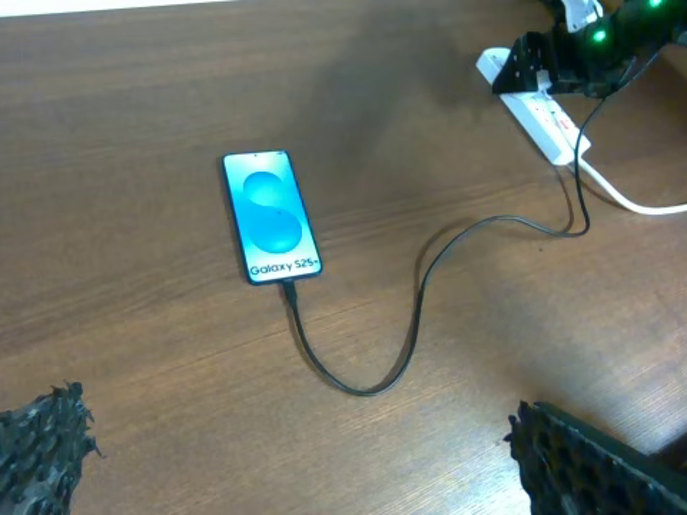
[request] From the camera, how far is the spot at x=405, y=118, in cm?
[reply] 62.3 centimetres
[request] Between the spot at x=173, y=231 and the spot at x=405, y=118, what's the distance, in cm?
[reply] 34.2 centimetres
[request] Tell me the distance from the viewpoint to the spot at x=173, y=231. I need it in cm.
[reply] 45.0 centimetres
